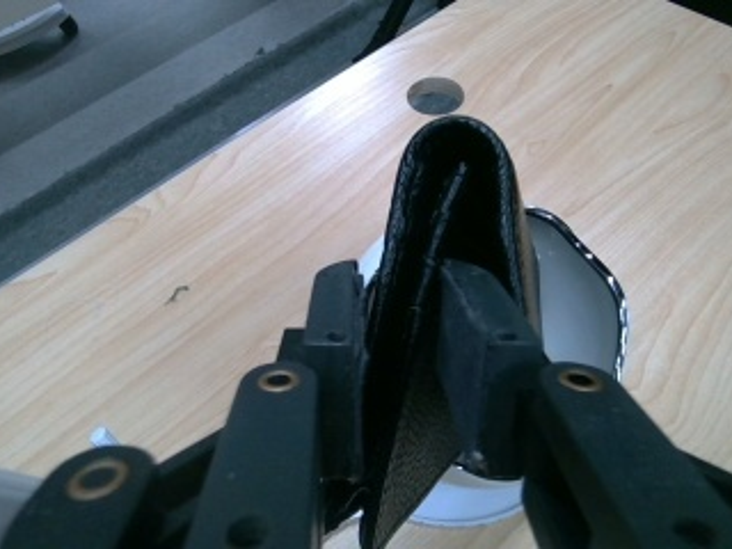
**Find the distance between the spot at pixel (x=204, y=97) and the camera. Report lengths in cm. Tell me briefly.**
The range from the camera to the spot at pixel (x=204, y=97) is 132.9 centimeters.

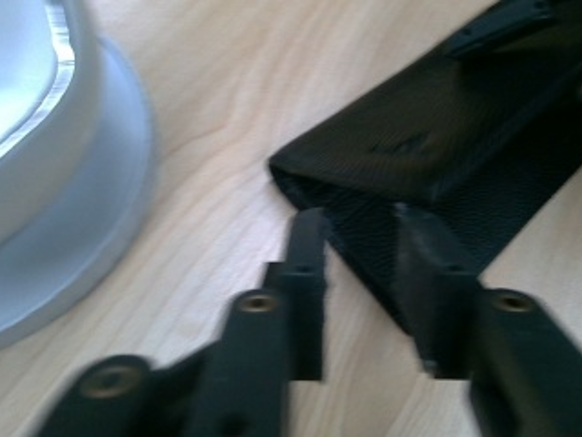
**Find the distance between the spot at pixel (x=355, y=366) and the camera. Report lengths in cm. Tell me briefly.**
The range from the camera to the spot at pixel (x=355, y=366) is 15.7 centimeters.

